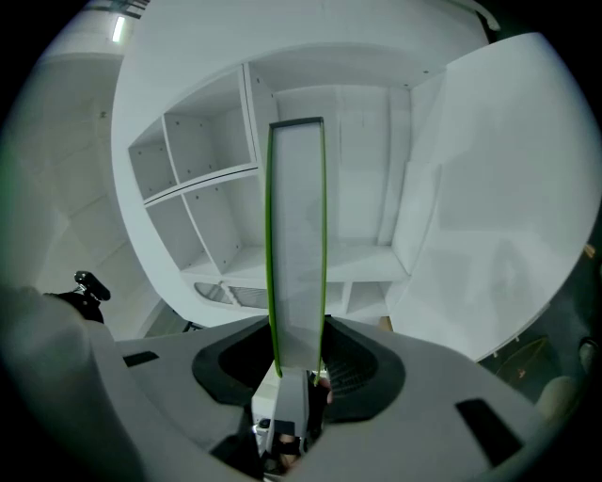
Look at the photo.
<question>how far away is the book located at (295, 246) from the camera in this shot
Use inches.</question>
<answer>3.4 inches</answer>
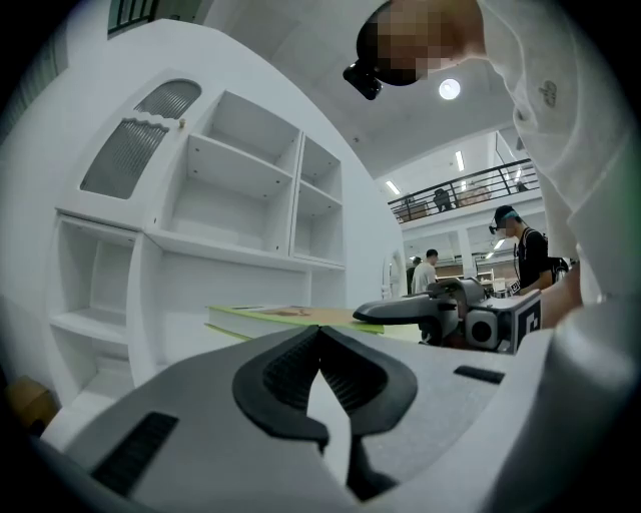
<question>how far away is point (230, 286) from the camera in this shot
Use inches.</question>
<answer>21.1 inches</answer>
